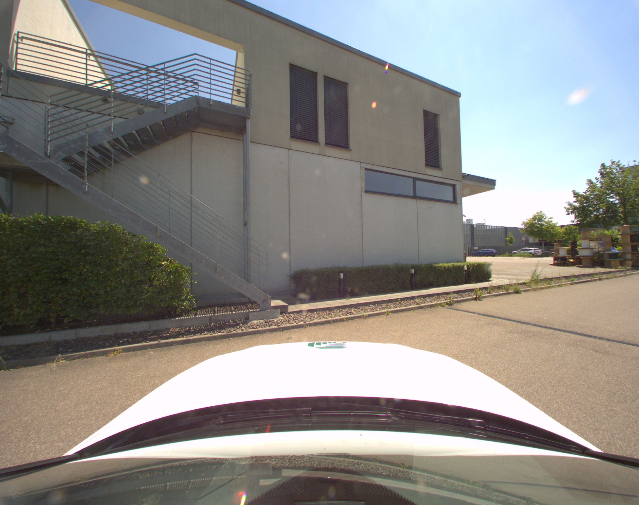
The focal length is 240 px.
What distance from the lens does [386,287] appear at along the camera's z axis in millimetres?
8126

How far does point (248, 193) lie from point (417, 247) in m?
7.39

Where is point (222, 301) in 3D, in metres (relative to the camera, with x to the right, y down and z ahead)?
(-2.75, 1.35, 6.49)

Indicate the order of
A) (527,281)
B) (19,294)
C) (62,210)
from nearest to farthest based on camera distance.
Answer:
1. (19,294)
2. (62,210)
3. (527,281)

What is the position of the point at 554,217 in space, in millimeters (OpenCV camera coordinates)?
(33864, -4887, 35075)

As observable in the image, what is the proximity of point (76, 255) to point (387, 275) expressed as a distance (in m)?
7.57

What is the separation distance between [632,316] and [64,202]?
13.0m

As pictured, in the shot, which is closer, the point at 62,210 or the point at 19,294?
the point at 19,294

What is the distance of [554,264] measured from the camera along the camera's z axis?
19.2m

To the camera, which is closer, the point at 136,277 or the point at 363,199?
the point at 136,277

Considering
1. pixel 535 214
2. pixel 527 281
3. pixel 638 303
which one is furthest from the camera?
pixel 535 214

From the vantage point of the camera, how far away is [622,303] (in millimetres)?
6417

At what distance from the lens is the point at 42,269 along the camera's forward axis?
381 cm

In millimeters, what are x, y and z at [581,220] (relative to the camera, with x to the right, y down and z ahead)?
(28879, -3423, 26839)

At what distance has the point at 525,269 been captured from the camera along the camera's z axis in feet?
54.4

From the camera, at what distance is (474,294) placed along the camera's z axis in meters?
7.87

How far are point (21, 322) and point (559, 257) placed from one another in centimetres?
2981

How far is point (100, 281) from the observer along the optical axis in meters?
4.11

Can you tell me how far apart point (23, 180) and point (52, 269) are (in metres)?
3.31

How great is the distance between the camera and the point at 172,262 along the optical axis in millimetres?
4816

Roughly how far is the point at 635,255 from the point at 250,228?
25.3 metres

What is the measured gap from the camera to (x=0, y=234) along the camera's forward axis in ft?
11.8

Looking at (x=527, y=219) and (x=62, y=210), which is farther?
(x=527, y=219)
